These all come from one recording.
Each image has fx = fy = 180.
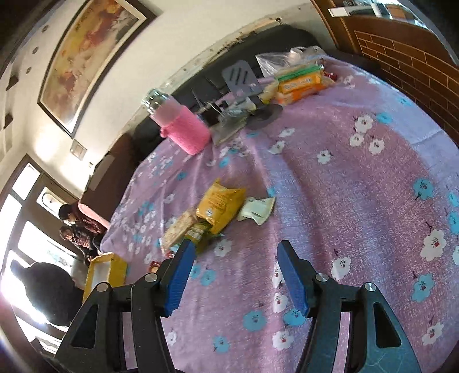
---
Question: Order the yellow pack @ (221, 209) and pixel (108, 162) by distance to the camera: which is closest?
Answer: yellow pack @ (221, 209)

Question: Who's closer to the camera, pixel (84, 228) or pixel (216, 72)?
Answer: pixel (216, 72)

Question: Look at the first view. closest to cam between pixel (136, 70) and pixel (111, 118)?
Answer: pixel (136, 70)

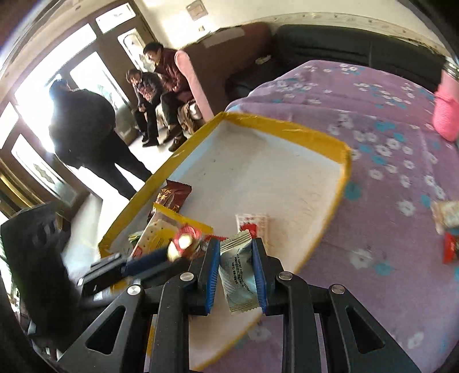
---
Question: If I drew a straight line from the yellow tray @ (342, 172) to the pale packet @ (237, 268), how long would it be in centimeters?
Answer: 14

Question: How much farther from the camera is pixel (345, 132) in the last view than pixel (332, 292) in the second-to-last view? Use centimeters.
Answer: 16

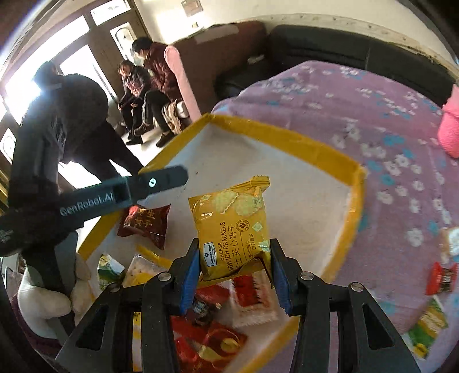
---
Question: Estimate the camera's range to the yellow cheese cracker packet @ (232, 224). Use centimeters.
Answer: 10

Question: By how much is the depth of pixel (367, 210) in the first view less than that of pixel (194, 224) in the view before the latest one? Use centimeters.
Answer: 8

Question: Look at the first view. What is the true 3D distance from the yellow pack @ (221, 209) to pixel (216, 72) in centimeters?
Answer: 131

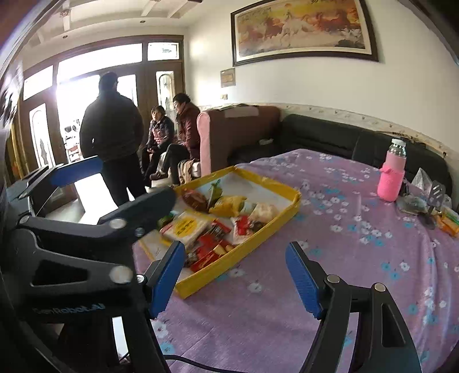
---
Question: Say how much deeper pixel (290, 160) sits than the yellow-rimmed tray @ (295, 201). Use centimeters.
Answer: 31

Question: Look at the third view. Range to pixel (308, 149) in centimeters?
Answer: 17

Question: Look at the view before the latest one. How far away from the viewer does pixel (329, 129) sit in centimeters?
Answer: 21

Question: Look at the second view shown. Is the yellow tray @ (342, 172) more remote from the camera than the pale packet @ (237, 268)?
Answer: Yep.

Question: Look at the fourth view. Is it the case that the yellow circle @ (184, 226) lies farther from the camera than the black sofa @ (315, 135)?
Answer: Nope.

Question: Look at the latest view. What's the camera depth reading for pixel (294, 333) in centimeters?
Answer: 16

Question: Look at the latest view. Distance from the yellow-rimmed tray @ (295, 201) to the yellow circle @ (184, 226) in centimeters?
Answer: 22

